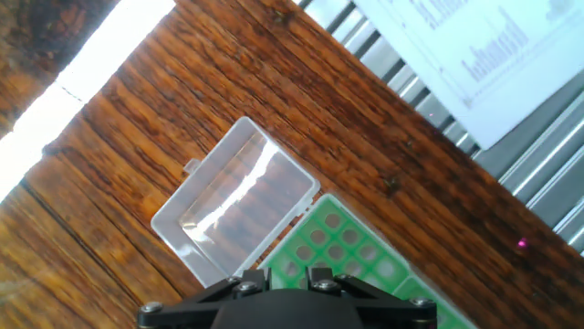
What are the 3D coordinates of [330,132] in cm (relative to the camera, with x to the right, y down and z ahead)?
(3.9, -3.0, 44.6)

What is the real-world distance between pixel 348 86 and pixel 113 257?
322 millimetres

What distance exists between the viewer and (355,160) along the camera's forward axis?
1.463 ft

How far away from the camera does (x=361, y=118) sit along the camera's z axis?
1.455 ft

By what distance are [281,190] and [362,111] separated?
0.12 metres

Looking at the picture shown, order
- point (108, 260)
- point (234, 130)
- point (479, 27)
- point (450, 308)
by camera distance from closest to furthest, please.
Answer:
point (450, 308)
point (234, 130)
point (479, 27)
point (108, 260)

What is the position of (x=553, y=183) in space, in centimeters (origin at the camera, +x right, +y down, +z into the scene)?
(27.4, 2.4, 43.9)

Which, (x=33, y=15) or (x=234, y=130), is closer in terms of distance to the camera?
(x=234, y=130)

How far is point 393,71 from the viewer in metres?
0.44

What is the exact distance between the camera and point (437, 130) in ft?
1.44

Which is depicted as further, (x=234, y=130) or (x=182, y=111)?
(x=182, y=111)

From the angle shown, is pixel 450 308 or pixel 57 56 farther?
pixel 57 56

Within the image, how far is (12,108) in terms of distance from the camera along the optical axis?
1.518 ft

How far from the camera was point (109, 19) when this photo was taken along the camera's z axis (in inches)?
17.79

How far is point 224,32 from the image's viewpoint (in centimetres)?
44.7

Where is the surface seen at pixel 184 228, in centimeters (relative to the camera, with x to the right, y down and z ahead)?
(-10.4, 6.3, 39.0)

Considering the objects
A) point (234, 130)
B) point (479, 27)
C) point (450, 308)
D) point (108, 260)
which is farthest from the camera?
point (108, 260)

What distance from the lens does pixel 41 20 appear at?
455mm

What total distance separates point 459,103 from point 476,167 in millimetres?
70

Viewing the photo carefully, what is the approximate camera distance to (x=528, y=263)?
0.44 metres

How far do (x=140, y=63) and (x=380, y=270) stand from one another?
13.09 inches

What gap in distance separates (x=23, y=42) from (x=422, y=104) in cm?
44.2

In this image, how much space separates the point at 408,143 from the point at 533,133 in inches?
5.13
